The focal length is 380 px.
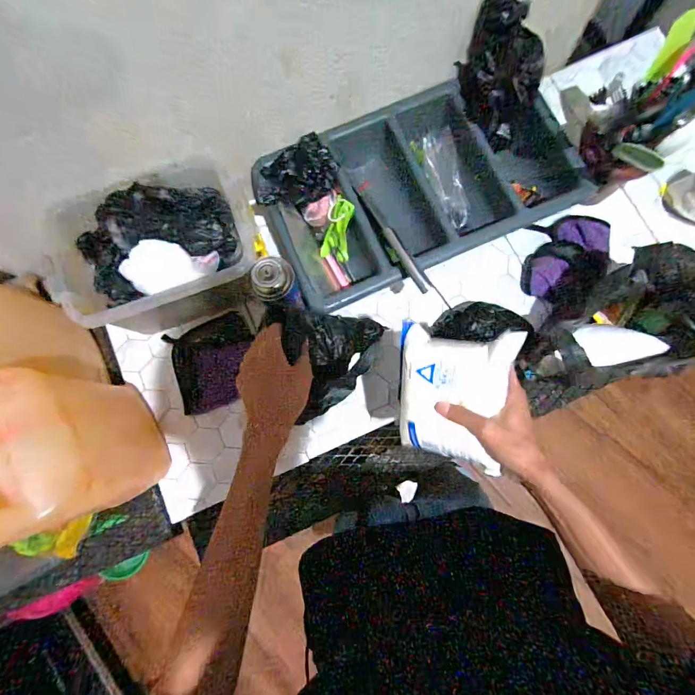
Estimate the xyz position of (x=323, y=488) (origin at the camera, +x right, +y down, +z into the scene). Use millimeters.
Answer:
(-41, 237, 631)

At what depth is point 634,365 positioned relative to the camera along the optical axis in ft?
1.859

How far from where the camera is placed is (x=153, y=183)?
0.533 metres

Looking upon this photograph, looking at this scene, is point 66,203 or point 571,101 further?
point 571,101

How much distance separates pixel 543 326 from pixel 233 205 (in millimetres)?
564

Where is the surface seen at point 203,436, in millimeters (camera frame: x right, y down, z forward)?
(-251, 155, 656)

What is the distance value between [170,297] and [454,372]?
0.395m

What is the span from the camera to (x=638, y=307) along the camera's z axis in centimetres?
59.5

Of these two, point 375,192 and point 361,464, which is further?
point 375,192

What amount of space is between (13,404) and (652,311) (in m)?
0.851

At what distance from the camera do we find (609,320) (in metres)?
0.640

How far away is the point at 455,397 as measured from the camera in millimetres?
426

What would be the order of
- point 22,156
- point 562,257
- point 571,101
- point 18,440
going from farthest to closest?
1. point 571,101
2. point 562,257
3. point 22,156
4. point 18,440

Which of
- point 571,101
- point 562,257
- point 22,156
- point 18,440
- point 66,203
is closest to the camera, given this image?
point 18,440

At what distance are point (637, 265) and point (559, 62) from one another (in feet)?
1.433

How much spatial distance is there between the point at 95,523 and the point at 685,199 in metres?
1.149

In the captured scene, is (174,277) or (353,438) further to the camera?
(353,438)

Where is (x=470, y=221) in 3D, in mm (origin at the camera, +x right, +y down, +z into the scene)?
(222, -227, 678)

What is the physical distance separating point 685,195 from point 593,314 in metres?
0.262

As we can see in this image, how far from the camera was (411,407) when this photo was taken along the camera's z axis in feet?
1.490

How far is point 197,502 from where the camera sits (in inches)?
25.14

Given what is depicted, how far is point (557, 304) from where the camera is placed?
67.8 cm

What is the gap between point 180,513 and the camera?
632mm
